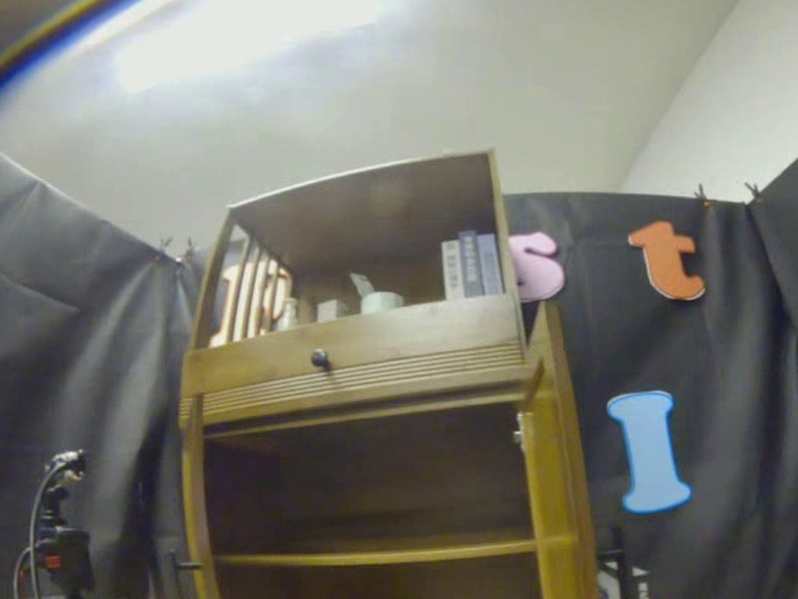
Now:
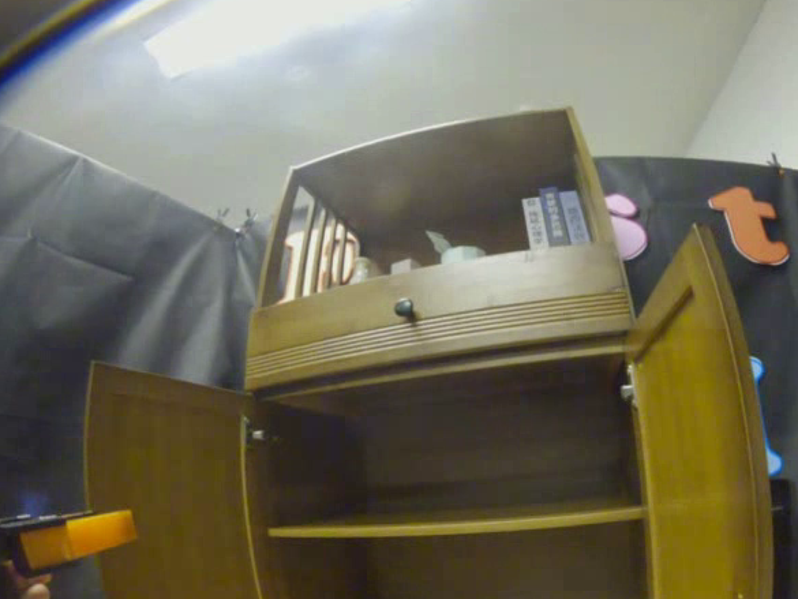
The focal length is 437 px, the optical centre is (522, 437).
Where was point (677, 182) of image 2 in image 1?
[599, 218]
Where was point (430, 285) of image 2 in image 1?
[346, 335]
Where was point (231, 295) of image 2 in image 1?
[170, 326]
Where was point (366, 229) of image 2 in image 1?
[297, 265]
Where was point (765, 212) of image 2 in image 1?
[685, 246]
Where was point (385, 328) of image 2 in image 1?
[304, 376]
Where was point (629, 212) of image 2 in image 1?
[549, 250]
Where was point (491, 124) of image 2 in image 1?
[416, 169]
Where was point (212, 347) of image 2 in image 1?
[151, 378]
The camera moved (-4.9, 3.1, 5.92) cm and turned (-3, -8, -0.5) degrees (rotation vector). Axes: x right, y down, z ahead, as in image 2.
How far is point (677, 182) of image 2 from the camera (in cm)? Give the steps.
Match in image 1: (599, 218)
Lens distortion: too large to triangulate
Estimated depth ≈ 91.3 cm
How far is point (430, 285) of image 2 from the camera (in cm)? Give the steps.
Match in image 1: (346, 335)
Lens distortion: too large to triangulate
Estimated depth ≈ 53.4 cm
